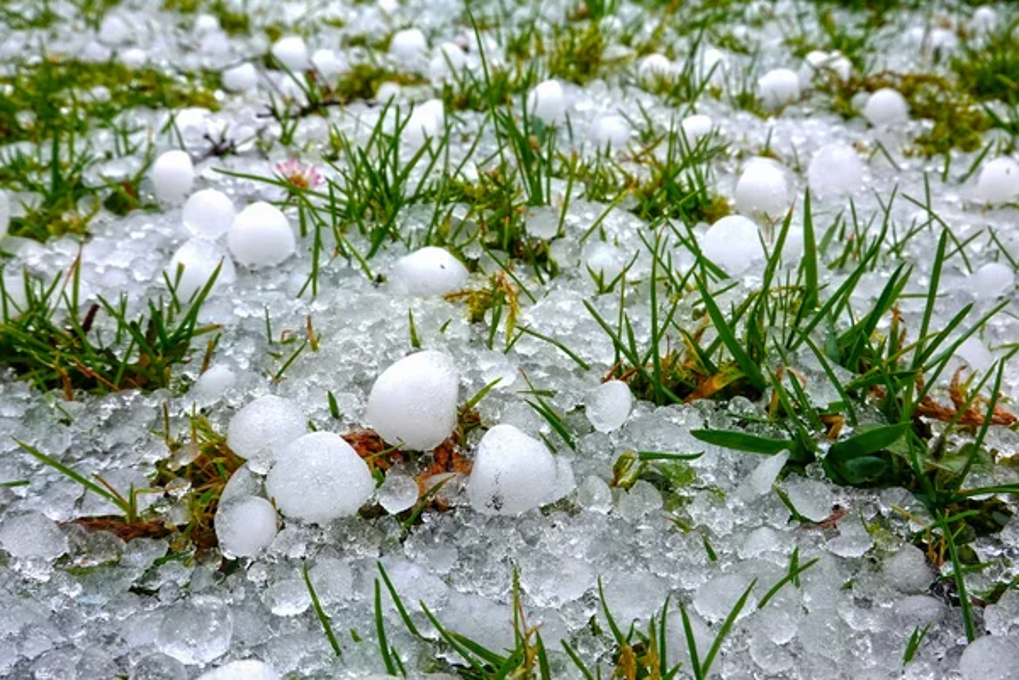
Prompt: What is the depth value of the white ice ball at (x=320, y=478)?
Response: 17.4 cm

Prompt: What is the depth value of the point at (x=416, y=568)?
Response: 17.3 cm

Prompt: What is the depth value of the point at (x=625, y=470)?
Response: 18.4 cm

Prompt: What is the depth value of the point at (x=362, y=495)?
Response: 17.7 cm

